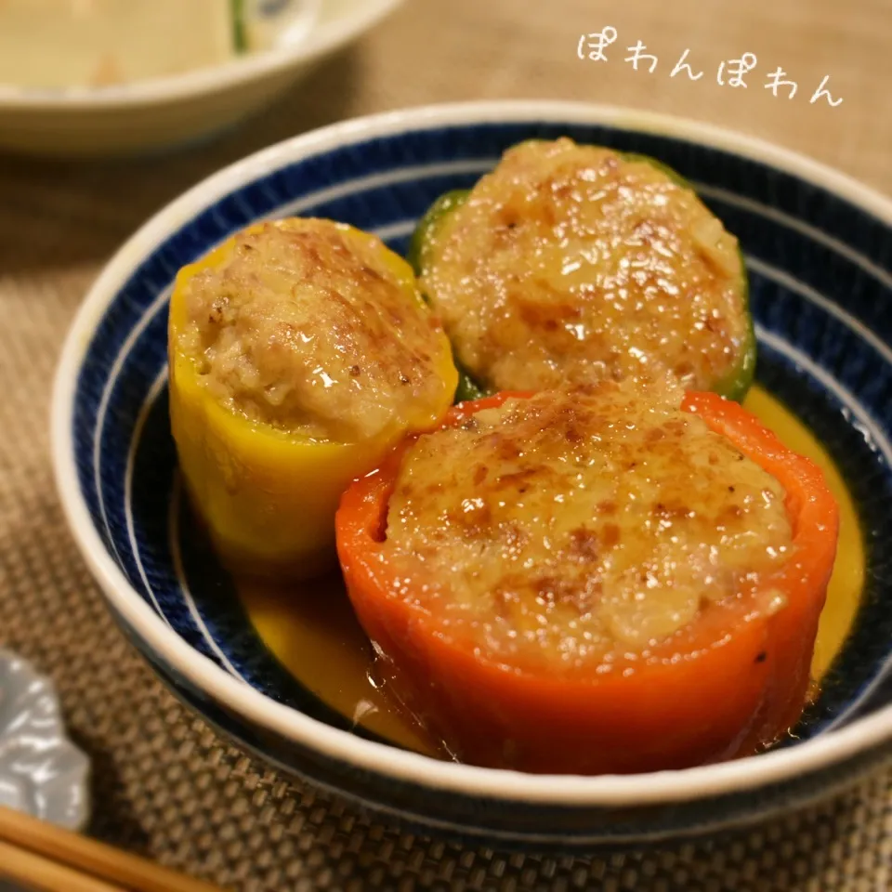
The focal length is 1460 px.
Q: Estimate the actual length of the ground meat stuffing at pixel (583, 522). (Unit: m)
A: 0.061 m
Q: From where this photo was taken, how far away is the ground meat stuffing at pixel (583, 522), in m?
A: 0.224 m
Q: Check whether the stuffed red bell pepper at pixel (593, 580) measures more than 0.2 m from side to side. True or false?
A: false
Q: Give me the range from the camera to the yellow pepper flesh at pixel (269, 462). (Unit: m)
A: 0.238 m
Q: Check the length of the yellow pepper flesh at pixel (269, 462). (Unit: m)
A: 0.060 m
